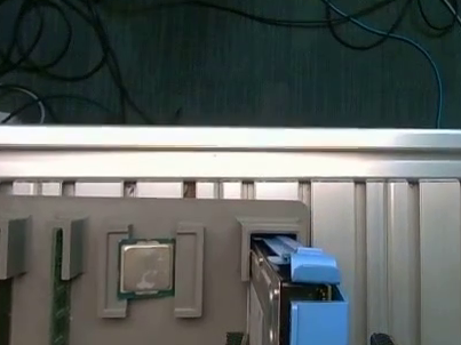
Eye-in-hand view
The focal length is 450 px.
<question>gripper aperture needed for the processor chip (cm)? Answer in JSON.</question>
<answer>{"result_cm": 3.2}</answer>
